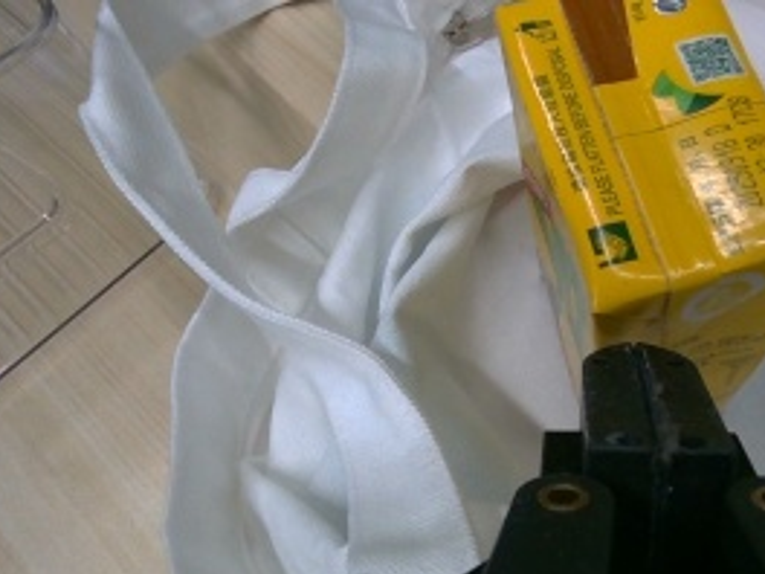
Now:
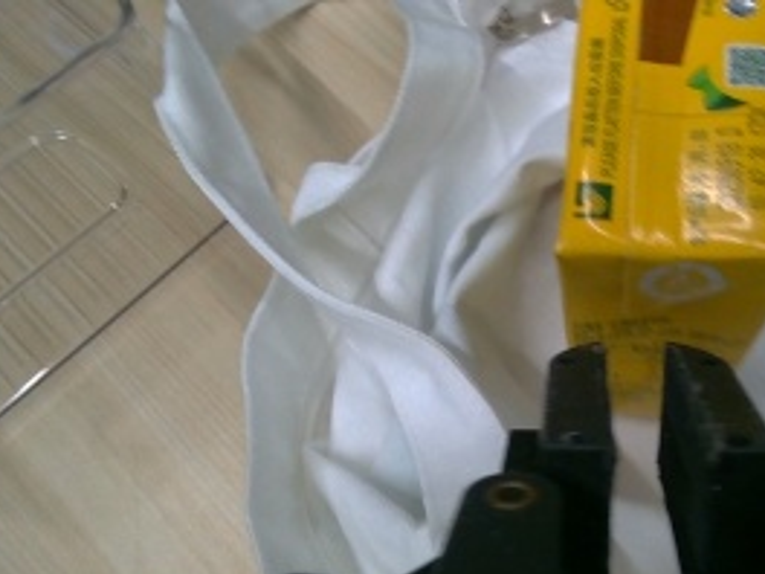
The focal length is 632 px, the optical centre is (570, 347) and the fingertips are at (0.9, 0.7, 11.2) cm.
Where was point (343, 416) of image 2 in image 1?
[282, 429]
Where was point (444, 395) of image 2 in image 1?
[378, 407]
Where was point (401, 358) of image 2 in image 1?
[337, 369]
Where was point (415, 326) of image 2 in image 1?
[353, 336]
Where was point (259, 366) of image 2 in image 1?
[192, 380]
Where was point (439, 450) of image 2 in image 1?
[370, 464]
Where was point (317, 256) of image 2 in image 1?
[259, 266]
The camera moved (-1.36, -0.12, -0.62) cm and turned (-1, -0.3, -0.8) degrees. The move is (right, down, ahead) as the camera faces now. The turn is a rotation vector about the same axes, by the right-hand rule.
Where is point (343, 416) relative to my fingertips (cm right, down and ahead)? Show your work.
Match in image 1: (282, 429)
Lens distortion: small
With the camera's turn undone = (282, 429) rotated by (1, 0.3, 0.8) degrees = (286, 414)
Shift in x = 286 - 343 = -57 px
Pixels from centre = 286 - 570 = -284 px
Depth = (focal length × move right - pixels from centre × move ahead) / shift = (632 × (-1.36) - (-284) × (-0.62)) / (-57) = (-859.52 - 176.08) / (-57) = -1035.6 / (-57) = 18.2 cm
Right of the camera = (x - centre x) × depth / focal length = (343 - 570) × 18.2 / 632 = -6.5 cm
Down from the camera = (y - centre y) × depth / focal length = (416 - 347) × 18.2 / 632 = 2.0 cm
Offset = (right, down, depth) - fingertips = (-6.5, 2.0, 18.2) - (0.9, 0.7, 11.2) = (-7.4, 1.3, 7.0) cm
Between the fingers? no
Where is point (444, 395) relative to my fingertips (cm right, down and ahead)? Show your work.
Match in image 1: (378, 407)
Lens distortion: small
With the camera's turn undone = (378, 407) rotated by (1, 0.3, 0.8) degrees = (381, 393)
Shift in x = 381 - 444 = -63 px
Pixels from centre = 381 - 570 = -189 px
Depth = (focal length × move right - pixels from centre × move ahead) / shift = (632 × (-1.36) - (-189) × (-0.62)) / (-63) = (-859.52 - 117.18) / (-63) = -976.7 / (-63) = 15.5 cm
Right of the camera = (x - centre x) × depth / focal length = (444 - 570) × 15.5 / 632 = -3.1 cm
Down from the camera = (y - centre y) × depth / focal length = (395 - 347) × 15.5 / 632 = 1.2 cm
Offset = (right, down, depth) - fingertips = (-3.1, 1.2, 15.5) - (0.9, 0.7, 11.2) = (-4.0, 0.5, 4.3) cm
Between the fingers? no
